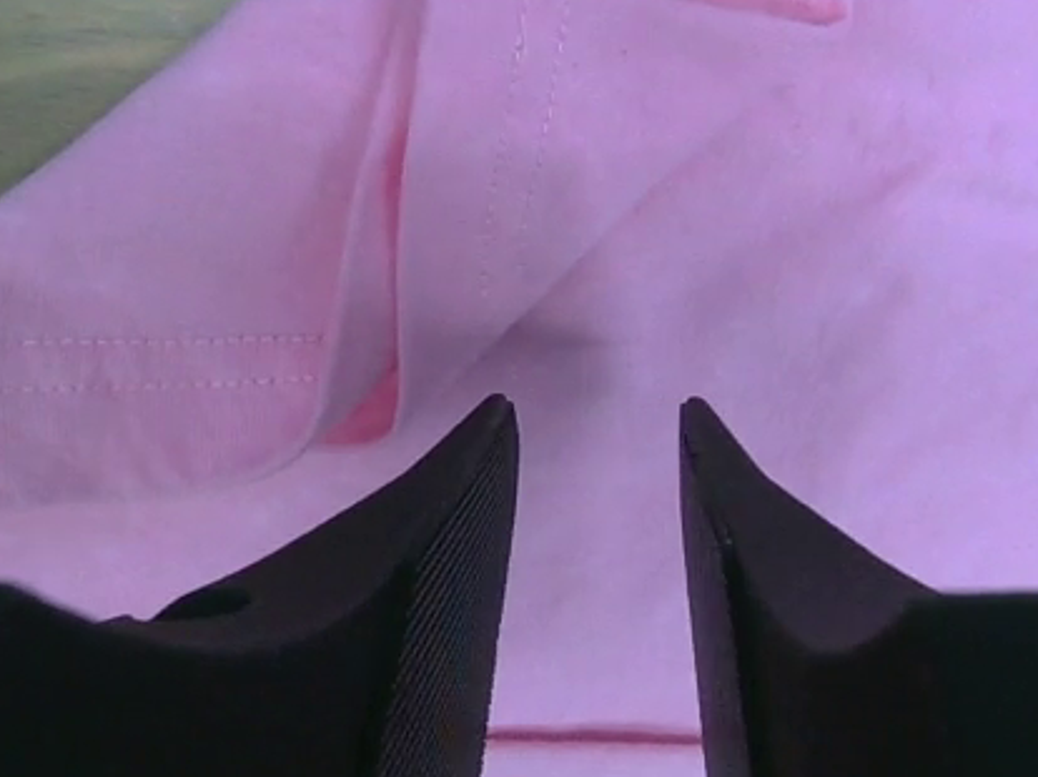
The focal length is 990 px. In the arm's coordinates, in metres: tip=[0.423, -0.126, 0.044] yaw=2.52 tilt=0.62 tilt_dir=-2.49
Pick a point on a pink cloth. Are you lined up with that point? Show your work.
Pink cloth: pixel (908, 71)
Spot straight below the gripper: (571, 369)
Gap right in the image ≈ 0.058 m
Gap up in the image ≈ 0.049 m
Image right, in the arm's axes = (cos(yaw), sin(yaw)) = (cos(2.52), sin(2.52)) = (-0.813, 0.582)
Image up, in the arm's axes = (-sin(yaw), cos(yaw)) = (-0.582, -0.813)
Move = gap right × image right + gap up × image up = 0.058 × (-0.813, 0.582) + 0.049 × (-0.582, -0.813) = (-0.076, -0.006) m
New position = tip + move = (0.423, -0.126) + (-0.076, -0.006) = (0.347, -0.132) m
Distance to move = √((-0.076)² + (-0.006)²) = 0.076 m
Lined up (within 0.02 m)? 0.076 ≥ 0.02, so no
